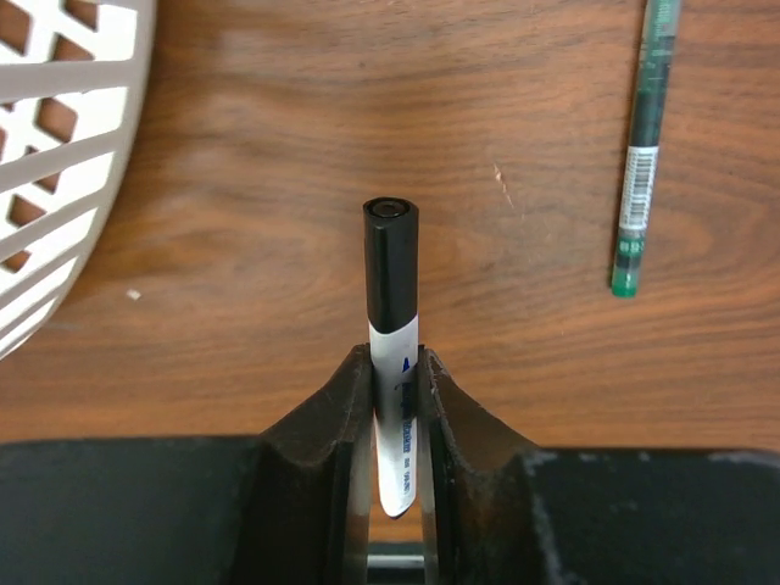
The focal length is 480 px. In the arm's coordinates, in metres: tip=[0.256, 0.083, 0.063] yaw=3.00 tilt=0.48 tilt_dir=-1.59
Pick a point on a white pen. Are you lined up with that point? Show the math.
White pen: at (393, 335)
Going straight down, the gripper lands at: (395, 357)
Error right in the image ≈ 0.002 m
Error up in the image ≈ 0.021 m
Image right, in the arm's axes = (cos(yaw), sin(yaw)) = (cos(3.00), sin(3.00)) = (-0.990, 0.141)
Image up, in the arm's axes = (-sin(yaw), cos(yaw)) = (-0.141, -0.990)
Move = error right · image right + error up · image up = 0.002 · (-0.990, 0.141) + 0.021 · (-0.141, -0.990) = (-0.005, -0.021) m
New position = tip + move = (0.256, 0.083) + (-0.005, -0.021) = (0.251, 0.062) m
Distance to move = √((-0.005)² + (-0.021)²) = 0.022 m
Lined up (within 0.02 m)? 0.022 ≥ 0.02, so no
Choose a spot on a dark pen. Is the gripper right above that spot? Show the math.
Dark pen: at (641, 146)
Going straight down, the gripper lands at: (395, 357)
Error right in the image ≈ 0.082 m
Error up in the image ≈ 0.059 m
Image right, in the arm's axes = (cos(yaw), sin(yaw)) = (cos(3.00), sin(3.00)) = (-0.990, 0.141)
Image up, in the arm's axes = (-sin(yaw), cos(yaw)) = (-0.141, -0.990)
Move = error right · image right + error up · image up = 0.082 · (-0.990, 0.141) + 0.059 · (-0.141, -0.990) = (-0.089, -0.047) m
New position = tip + move = (0.256, 0.083) + (-0.089, -0.047) = (0.167, 0.036) m
Distance to move = √((-0.089)² + (-0.047)²) = 0.101 m
Lined up (within 0.02 m)? 0.101 ≥ 0.02, so no
